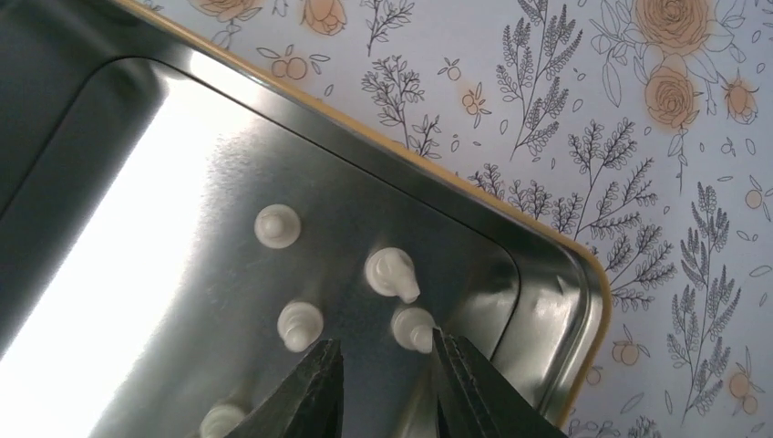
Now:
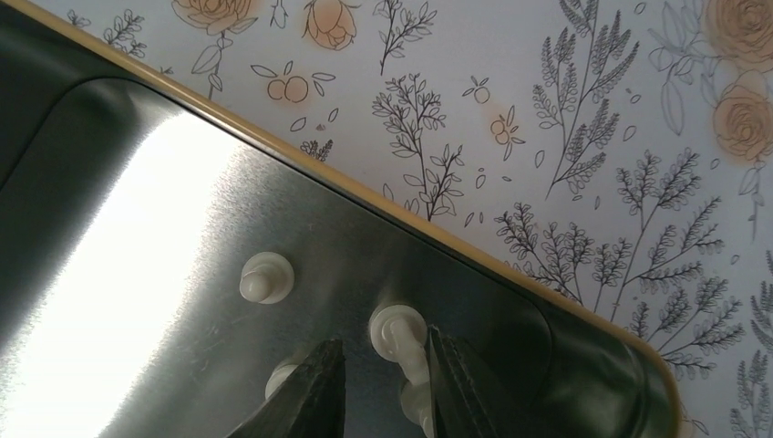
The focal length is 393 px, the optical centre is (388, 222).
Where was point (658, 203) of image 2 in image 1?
[603, 164]
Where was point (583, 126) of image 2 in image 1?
[539, 99]
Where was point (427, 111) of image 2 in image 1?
[408, 87]
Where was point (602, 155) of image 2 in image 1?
[556, 123]
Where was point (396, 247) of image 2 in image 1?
[385, 200]
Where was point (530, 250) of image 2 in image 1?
hidden
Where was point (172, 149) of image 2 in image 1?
[192, 118]
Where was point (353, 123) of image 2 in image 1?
[346, 97]
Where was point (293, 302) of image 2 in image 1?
[299, 248]
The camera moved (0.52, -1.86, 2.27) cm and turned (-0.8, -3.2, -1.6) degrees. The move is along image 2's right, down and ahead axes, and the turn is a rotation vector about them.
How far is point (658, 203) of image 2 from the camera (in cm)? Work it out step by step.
Same point in image 1: (603, 164)
Lens distortion: small
Corrected for the turn = (603, 164) rotated by (0.8, 3.2, 1.6) degrees = (635, 163)
Disparity in y = 163 - 203 = -40 px
Pixels from centre = 163 - 222 = -59 px
Depth = (focal length · move down - pixels from centre · move ahead) / disparity = (393 · (-1.86) - (-59) · 2.27) / (-40) = (-730.98 - (-133.93)) / (-40) = -597.05 / (-40) = 14.9 cm
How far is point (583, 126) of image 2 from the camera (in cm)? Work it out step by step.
Same point in image 1: (539, 99)
Lens distortion: small
Corrected for the turn = (539, 99) rotated by (0.8, 3.2, 1.6) degrees = (569, 95)
Disparity in y = 95 - 126 = -31 px
Pixels from centre = 95 - 222 = -127 px
Depth = (focal length · move down - pixels from centre · move ahead) / disparity = (393 · (-1.86) - (-127) · 2.27) / (-31) = (-730.98 - (-288.29)) / (-31) = -442.69 / (-31) = 14.3 cm
